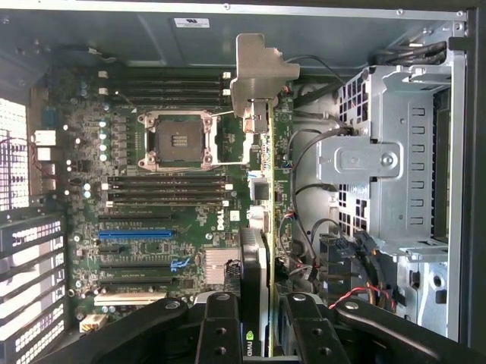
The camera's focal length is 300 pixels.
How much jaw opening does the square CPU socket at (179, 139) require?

5.8 cm.

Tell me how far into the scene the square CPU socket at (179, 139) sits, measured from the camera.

37.3 cm.

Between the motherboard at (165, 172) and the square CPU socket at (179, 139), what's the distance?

4.4 cm.

